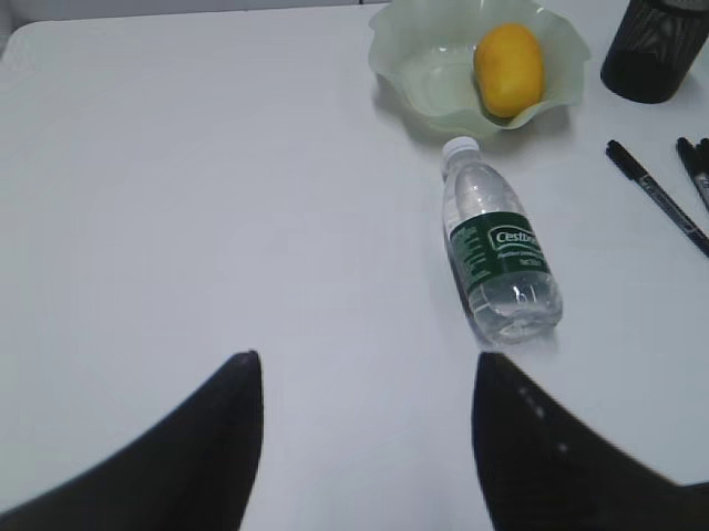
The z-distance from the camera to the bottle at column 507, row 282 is 0.36 metres.
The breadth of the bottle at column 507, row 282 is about 0.06 metres.
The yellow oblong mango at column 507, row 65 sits 0.50 metres from the camera.
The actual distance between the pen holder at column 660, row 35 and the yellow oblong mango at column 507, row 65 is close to 0.14 metres.
